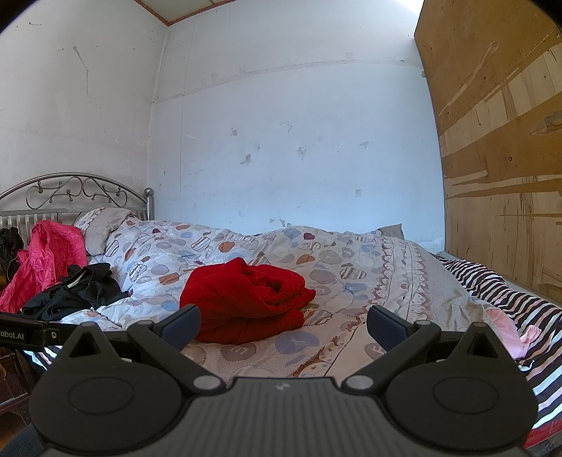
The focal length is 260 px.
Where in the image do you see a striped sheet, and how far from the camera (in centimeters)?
(498, 295), 47.4 centimeters

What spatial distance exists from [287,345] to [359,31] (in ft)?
7.353

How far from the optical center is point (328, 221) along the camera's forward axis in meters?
1.728

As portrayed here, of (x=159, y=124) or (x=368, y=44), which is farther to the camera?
(x=159, y=124)

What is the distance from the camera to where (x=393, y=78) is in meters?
1.487

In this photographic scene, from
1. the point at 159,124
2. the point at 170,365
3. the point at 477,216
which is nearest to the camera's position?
the point at 170,365

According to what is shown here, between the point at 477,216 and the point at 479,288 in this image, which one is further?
the point at 477,216

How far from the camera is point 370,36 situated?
4.836ft

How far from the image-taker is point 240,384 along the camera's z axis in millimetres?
54

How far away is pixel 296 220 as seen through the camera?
1782mm

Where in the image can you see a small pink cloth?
[506, 327]

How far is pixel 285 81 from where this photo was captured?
1.692 meters

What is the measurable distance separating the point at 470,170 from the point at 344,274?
99.3cm

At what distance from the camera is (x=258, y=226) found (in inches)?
73.10

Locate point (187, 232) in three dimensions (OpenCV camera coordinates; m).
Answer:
(-0.408, -0.052, 1.047)

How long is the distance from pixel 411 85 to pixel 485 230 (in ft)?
3.901

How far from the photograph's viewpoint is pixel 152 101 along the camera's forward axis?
1983 millimetres

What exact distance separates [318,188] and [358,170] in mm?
301

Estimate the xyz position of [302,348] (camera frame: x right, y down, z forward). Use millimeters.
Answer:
(26, 144, 345)
